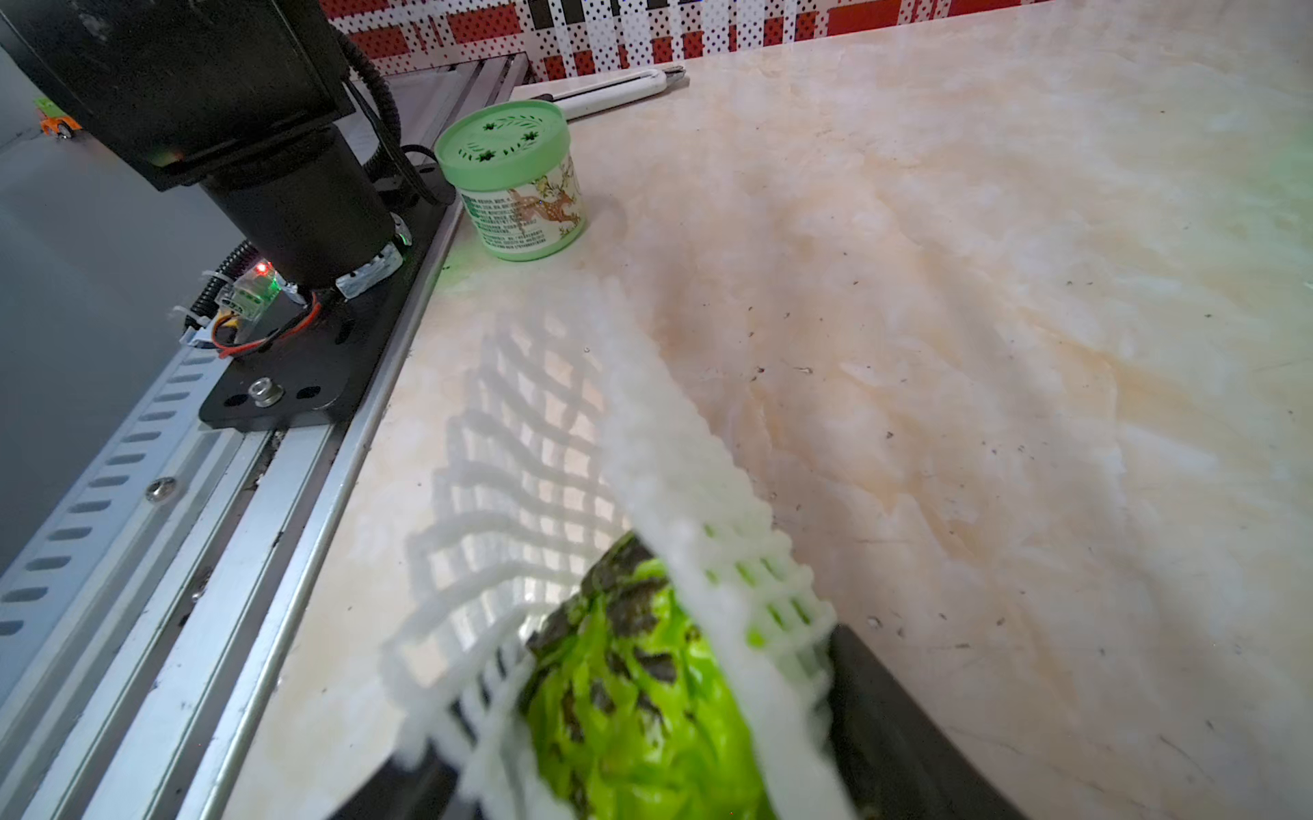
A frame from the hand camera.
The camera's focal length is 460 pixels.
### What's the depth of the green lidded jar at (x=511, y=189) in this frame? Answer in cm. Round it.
23 centimetres

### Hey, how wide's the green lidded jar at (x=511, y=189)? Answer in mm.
59 millimetres

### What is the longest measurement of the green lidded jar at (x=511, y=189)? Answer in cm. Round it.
8 centimetres

